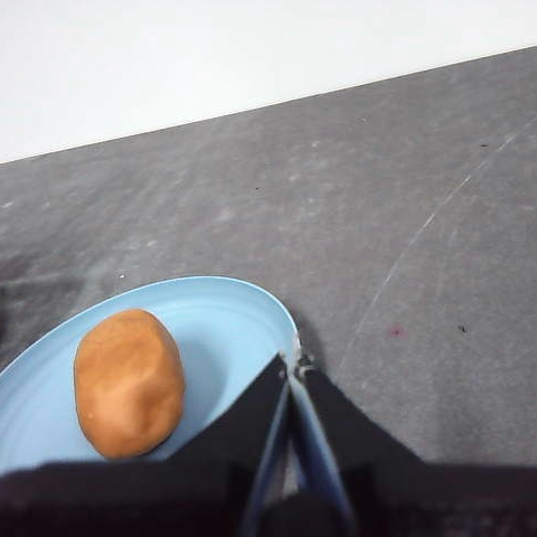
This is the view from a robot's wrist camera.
the plate vs the orange-brown potato, which is further away
plate
Determine the distance from the orange-brown potato at pixel (130,385) to the plate at pixel (227,323). (Unit: mm) Just the number.
106
Please tell me how long the orange-brown potato is. (Unit: mm) Just the number.
78
